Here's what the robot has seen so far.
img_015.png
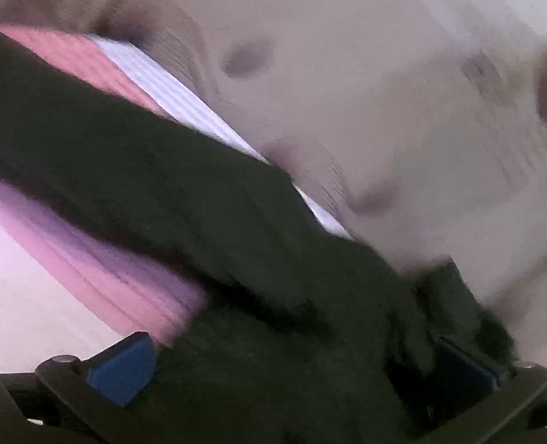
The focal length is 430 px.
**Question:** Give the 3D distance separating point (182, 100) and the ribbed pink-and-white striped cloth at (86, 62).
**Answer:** approx. 15.1 cm

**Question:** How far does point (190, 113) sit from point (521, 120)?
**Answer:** approx. 40.6 cm

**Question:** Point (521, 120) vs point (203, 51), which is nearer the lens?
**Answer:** point (521, 120)

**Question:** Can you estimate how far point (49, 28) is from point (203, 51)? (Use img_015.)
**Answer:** approx. 23.7 cm

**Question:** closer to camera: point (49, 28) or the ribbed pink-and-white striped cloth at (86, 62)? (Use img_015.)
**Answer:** the ribbed pink-and-white striped cloth at (86, 62)

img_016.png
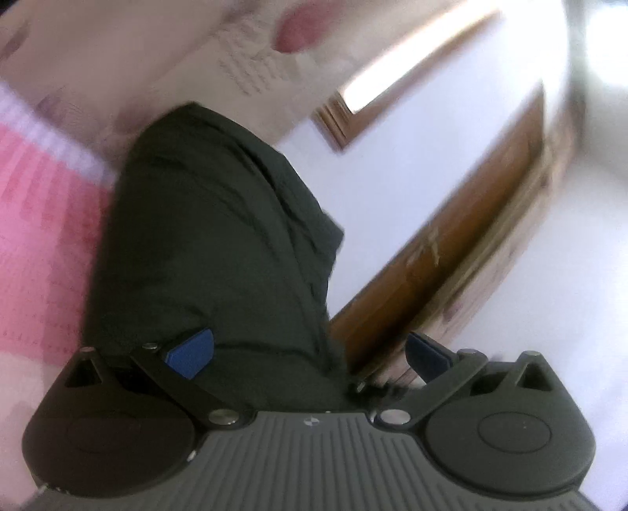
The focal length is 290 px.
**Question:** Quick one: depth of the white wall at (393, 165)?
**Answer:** approx. 72.9 cm

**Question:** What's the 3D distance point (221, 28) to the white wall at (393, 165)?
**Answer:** approx. 54.7 cm

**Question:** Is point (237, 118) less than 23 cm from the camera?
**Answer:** no

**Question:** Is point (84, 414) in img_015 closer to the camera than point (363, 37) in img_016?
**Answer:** yes

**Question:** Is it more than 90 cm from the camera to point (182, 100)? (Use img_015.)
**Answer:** no

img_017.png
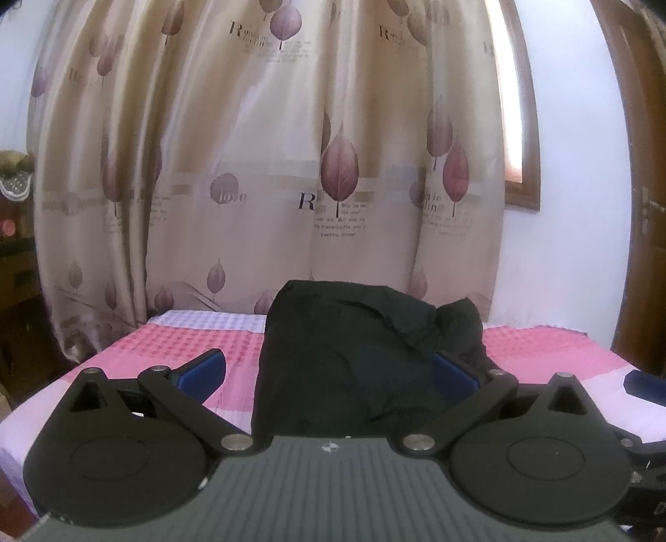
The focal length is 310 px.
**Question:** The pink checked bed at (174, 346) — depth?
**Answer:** approx. 57.1 cm

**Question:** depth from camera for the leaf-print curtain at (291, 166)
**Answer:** approx. 71.5 cm

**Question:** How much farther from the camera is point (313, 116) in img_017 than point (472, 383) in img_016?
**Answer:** 58.9 cm

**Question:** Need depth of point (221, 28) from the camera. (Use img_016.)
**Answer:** approx. 33.1 cm

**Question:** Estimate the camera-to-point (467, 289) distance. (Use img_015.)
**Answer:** approx. 51.3 cm

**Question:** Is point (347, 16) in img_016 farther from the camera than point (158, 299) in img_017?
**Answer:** no

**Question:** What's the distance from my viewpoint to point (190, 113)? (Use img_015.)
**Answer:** approx. 50.3 cm

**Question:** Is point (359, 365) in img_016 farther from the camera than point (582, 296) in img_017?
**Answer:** yes

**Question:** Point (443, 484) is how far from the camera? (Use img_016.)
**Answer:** approx. 3.7 cm

